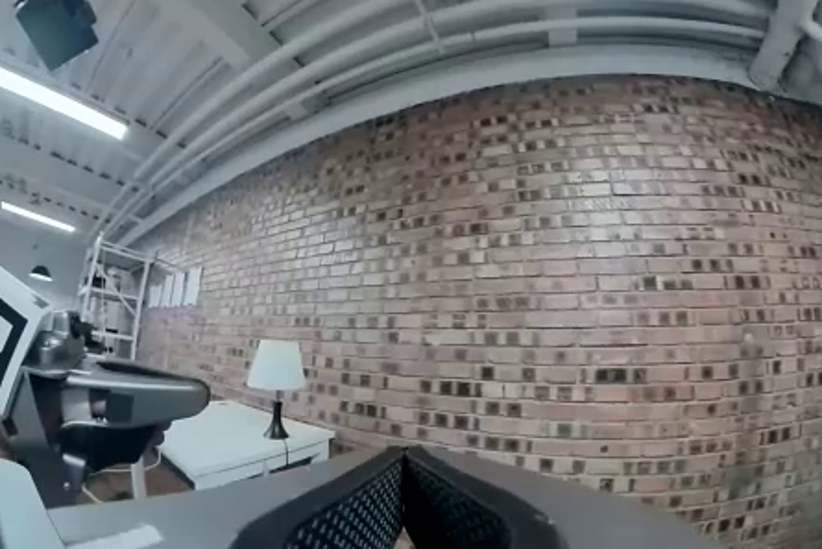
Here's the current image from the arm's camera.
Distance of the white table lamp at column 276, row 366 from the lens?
92.9 centimetres
